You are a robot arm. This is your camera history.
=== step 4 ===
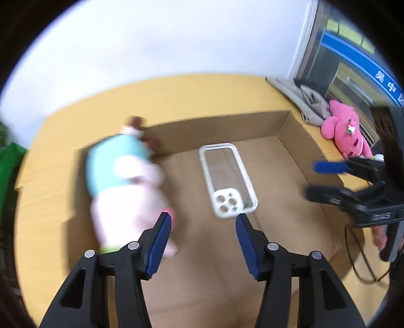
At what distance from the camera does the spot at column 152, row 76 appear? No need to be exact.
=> 621 mm
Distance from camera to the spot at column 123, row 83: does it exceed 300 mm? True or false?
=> True
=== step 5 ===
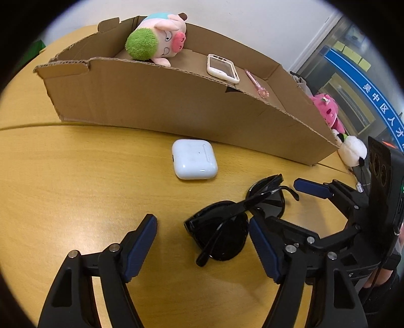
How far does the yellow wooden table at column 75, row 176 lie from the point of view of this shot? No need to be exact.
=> 104 mm
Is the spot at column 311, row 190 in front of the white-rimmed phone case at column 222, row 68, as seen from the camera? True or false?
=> True
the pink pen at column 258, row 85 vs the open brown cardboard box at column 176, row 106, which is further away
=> The pink pen
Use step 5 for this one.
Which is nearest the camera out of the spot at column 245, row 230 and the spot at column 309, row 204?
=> The spot at column 245, row 230
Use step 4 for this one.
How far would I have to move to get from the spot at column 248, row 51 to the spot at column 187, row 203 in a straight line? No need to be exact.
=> 824 mm
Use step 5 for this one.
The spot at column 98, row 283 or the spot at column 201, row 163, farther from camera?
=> The spot at column 201, row 163
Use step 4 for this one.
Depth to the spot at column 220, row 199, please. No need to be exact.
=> 363 mm
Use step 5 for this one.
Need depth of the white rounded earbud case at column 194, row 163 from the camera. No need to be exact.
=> 138 mm
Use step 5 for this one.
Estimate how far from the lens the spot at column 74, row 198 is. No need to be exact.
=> 96 mm
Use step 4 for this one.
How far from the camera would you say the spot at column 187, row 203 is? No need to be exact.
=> 357 mm
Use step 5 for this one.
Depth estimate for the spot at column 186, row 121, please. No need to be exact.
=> 145 mm
